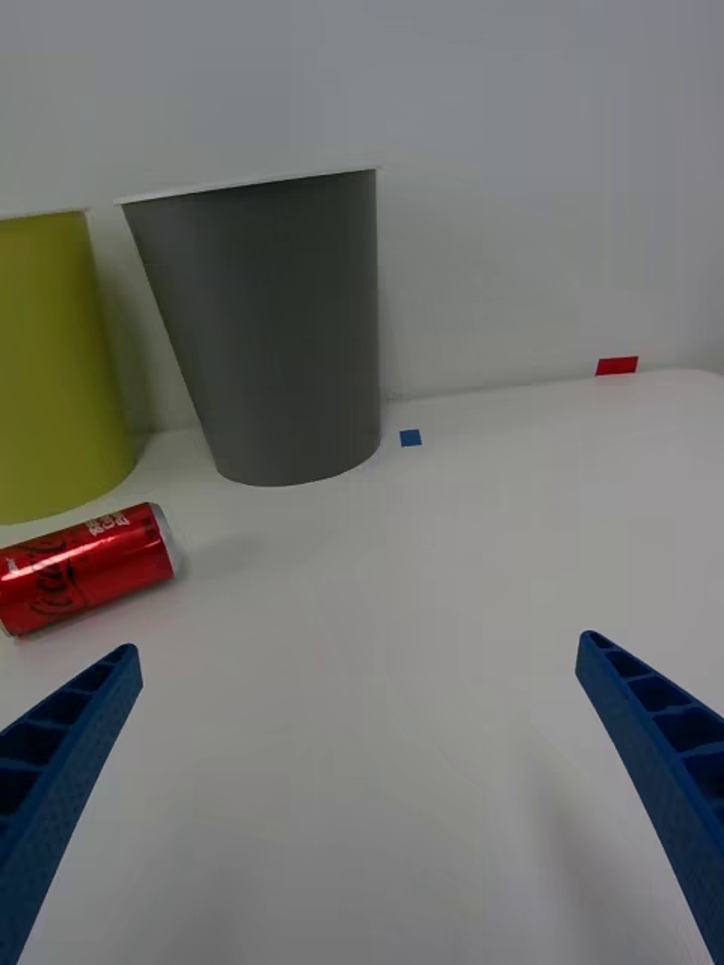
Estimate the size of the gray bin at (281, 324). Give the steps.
Physical span ≈ 22.5 cm
Opposite edges: (247, 184), (283, 484)
Span in the image = sqrt((283 - 247)^2 + (484 - 184)^2) = 302 px
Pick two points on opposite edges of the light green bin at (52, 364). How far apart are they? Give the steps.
Physical span ≈ 23.6 cm
Opposite edges: (67, 213), (67, 510)
Span in the image = 510 - 213 = 297 px
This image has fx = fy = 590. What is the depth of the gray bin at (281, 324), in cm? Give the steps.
Distance = focal length * physical span / span in the image = 590 * 22.5 / 302 = 44.0 cm
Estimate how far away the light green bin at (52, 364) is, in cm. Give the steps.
Distance = focal length * physical span / span in the image = 590 * 23.6 / 297 = 46.9 cm
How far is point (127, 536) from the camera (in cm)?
35.5
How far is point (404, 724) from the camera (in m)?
0.267
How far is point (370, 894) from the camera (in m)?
0.204
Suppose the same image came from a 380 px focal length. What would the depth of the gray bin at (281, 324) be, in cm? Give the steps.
Distance = focal length * physical span / span in the image = 380 * 22.5 / 302 = 28.3 cm
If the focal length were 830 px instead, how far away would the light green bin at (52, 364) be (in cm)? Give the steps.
Distance = focal length * physical span / span in the image = 830 * 23.6 / 297 = 66.0 cm
